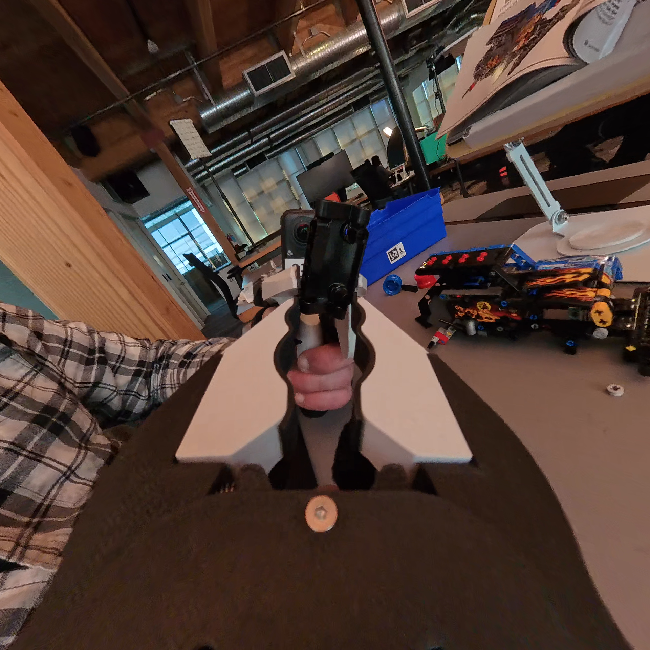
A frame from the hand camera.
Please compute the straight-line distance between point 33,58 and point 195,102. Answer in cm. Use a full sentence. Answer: The estimated distance from point 195,102 to point 33,58 is 195 centimeters.
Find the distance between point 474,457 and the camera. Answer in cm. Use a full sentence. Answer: Point 474,457 is at a depth of 6 centimeters.
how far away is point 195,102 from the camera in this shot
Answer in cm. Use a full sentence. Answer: In camera coordinates, point 195,102 has a depth of 423 centimeters.
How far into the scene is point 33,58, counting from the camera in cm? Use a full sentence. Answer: In camera coordinates, point 33,58 has a depth of 270 centimeters.
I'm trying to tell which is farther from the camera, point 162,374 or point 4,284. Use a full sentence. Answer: In this photo, of point 162,374 and point 4,284, the more distant one is point 4,284.
